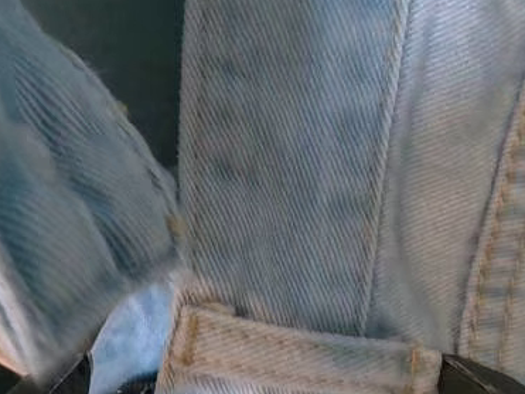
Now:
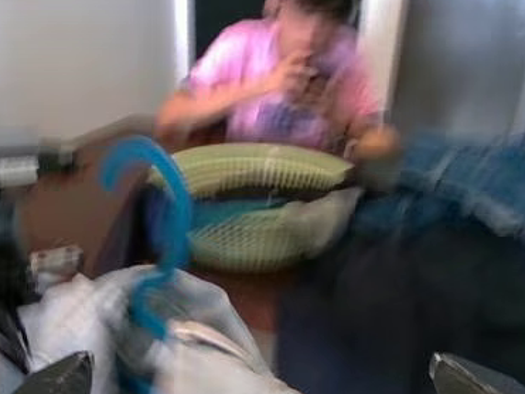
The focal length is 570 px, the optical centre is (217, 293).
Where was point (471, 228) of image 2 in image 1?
out of view
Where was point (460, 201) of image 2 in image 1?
out of view
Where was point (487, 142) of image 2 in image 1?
out of view
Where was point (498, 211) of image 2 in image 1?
out of view
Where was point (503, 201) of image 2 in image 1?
out of view
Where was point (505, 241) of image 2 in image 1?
out of view
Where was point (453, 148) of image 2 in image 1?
out of view
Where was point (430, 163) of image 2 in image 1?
out of view
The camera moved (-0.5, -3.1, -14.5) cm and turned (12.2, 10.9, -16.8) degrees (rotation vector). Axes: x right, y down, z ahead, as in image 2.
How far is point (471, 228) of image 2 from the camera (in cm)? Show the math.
In image 1: out of view, so can't triangulate
Depth ≈ 65.7 cm
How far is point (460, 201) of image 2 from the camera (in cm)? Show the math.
In image 1: out of view, so can't triangulate
Depth ≈ 64.3 cm
